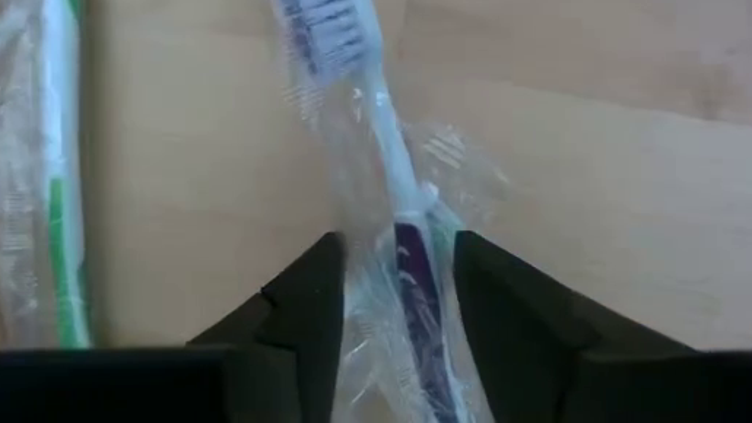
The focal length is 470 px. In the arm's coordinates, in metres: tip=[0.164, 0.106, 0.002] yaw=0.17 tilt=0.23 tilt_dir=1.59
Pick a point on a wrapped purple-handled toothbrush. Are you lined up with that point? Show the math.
Wrapped purple-handled toothbrush: pixel (384, 175)
Spot straight below the gripper: (395, 246)
Error right in the picture ≈ -0.002 m
Error up in the picture ≈ 0.016 m
Picture right, in the arm's axes = (cos(yaw), sin(yaw)) = (cos(0.17), sin(0.17)) = (0.986, 0.169)
Picture up, in the arm's axes = (-sin(yaw), cos(yaw)) = (-0.169, 0.986)
Move = error right × picture right + error up × picture up = -0.002 × (0.986, 0.169) + 0.016 × (-0.169, 0.986) = (-0.005, 0.015) m
New position = tip + move = (0.164, 0.106) + (-0.005, 0.015) = (0.159, 0.121) m
Length of the move = √((-0.005)² + 0.015²) = 0.016 m
Lined up (within 0.02 m)? 0.016 < 0.02, so yes
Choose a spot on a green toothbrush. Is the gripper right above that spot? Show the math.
Green toothbrush: pixel (62, 148)
Spot straight below the gripper: (395, 246)
Error right in the picture ≈ -0.080 m
Error up in the picture ≈ 0.023 m
Picture right, in the arm's axes = (cos(yaw), sin(yaw)) = (cos(0.17), sin(0.17)) = (0.986, 0.169)
Picture up, in the arm's axes = (-sin(yaw), cos(yaw)) = (-0.169, 0.986)
Move = error right × picture right + error up × picture up = -0.080 × (0.986, 0.169) + 0.023 × (-0.169, 0.986) = (-0.083, 0.009) m
New position = tip + move = (0.164, 0.106) + (-0.083, 0.009) = (0.081, 0.115) m
Length of the move = √((-0.083)² + 0.009²) = 0.083 m
Lined up (within 0.02 m)? 0.083 ≥ 0.02, so no
